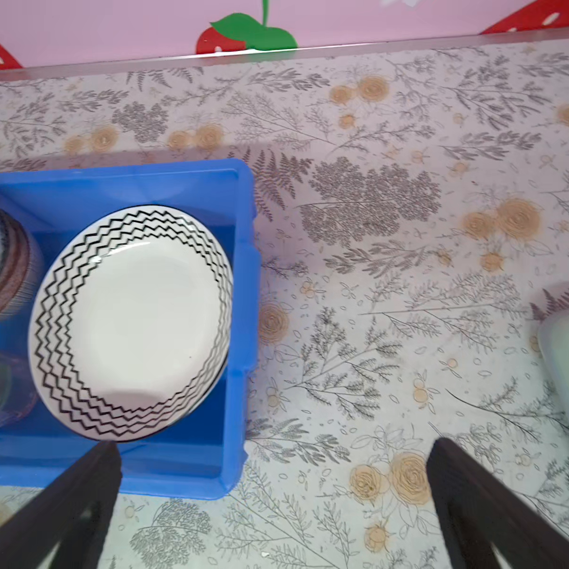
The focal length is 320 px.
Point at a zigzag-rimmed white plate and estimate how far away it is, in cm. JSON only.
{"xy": [133, 305], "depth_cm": 33.3}
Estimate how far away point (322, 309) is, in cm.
33.2
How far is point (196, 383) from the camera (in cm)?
28.1
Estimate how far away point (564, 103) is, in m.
0.367
